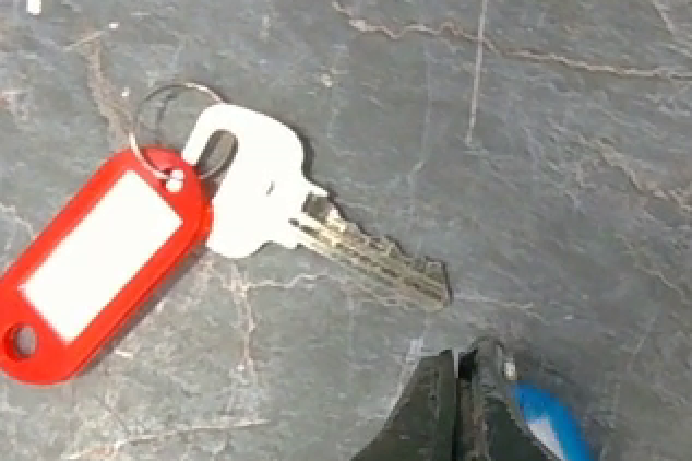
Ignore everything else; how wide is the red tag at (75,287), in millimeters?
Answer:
22 mm
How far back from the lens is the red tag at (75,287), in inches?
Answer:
6.4 in
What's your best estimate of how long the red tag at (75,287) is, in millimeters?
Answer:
48 mm
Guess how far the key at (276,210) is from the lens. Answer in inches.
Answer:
6.5 in
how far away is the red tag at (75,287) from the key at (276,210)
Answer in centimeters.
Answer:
3.7 cm
